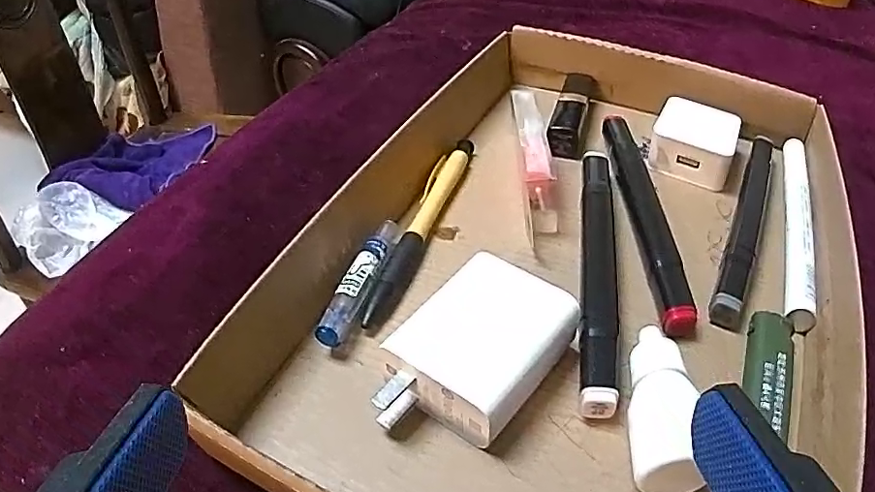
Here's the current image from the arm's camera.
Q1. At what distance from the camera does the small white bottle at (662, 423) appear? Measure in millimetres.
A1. Around 161 millimetres.

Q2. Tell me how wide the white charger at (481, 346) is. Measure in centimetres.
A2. The white charger at (481, 346): about 4.6 centimetres.

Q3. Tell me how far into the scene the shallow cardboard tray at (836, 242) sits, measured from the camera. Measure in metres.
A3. Somewhere near 0.214 metres.

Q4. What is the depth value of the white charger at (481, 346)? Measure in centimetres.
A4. I'd say 18.5 centimetres.

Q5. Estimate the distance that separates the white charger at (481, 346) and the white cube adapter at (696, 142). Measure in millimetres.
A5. It's about 167 millimetres.

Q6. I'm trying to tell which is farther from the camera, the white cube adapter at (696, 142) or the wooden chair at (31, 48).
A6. The wooden chair is deeper.

